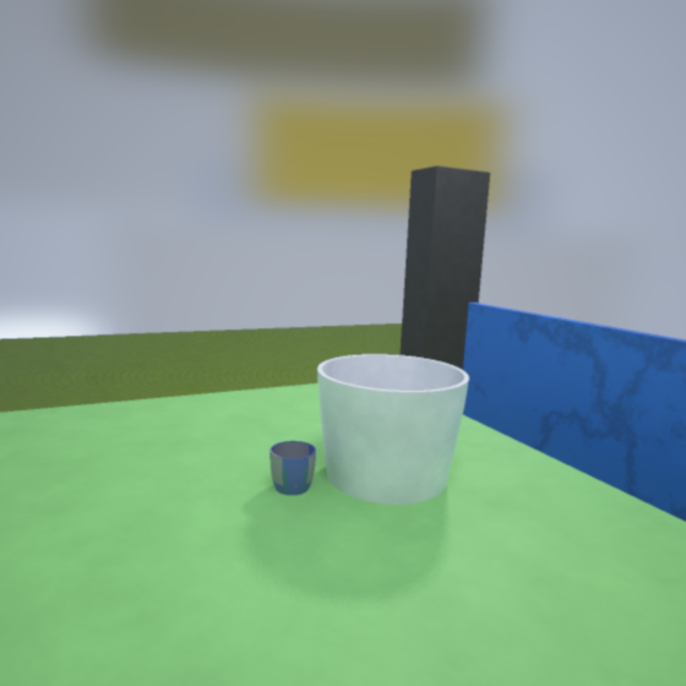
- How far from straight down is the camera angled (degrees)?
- 79°
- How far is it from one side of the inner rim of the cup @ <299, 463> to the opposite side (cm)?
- 4 centimetres
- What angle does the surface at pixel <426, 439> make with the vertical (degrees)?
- 6°
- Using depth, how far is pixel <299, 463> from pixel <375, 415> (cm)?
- 9 centimetres
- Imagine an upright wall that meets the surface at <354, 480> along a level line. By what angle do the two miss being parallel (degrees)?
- 9°
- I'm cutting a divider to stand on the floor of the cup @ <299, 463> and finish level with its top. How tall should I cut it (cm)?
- 4 centimetres
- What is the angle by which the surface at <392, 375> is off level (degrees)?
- 85°
